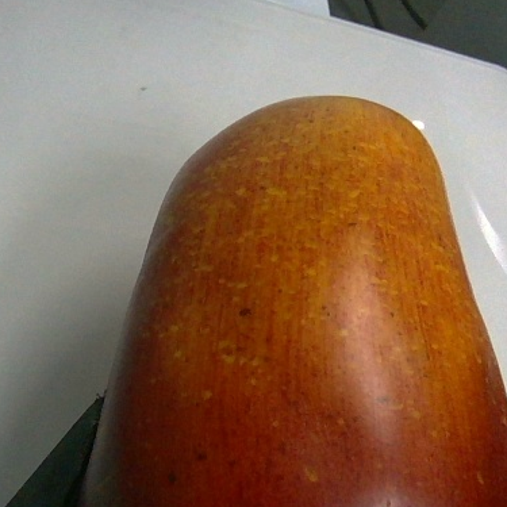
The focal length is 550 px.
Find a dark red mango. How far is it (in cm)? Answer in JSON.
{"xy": [322, 368], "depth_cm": 5.9}
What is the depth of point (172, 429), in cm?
5.9
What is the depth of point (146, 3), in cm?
18.9
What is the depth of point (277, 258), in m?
0.06
